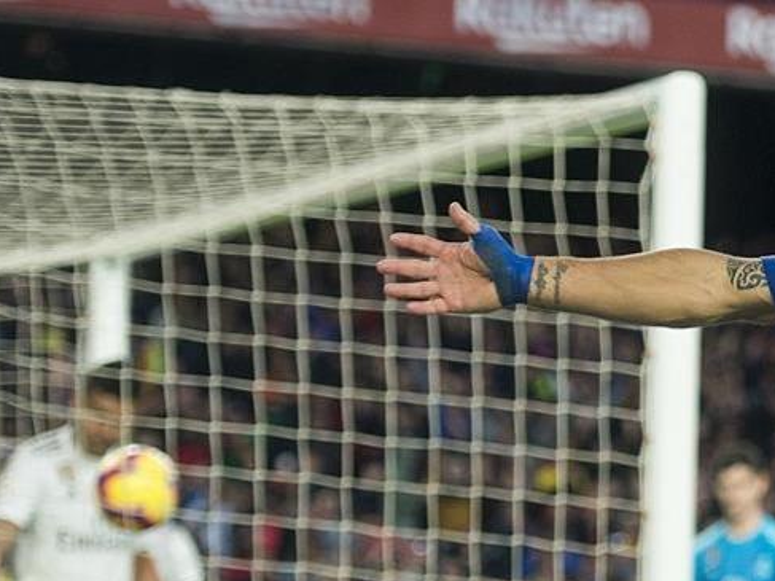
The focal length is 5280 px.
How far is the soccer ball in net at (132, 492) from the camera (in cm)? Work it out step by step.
Endpoints: (137, 443), (137, 531)
True span ≈ 29.1 cm
Span in the image = 531 − 443 = 88 px
Depth = focal length × true span ÷ span in the image = 5280 × 29.1 ÷ 88 = 1746.0 cm
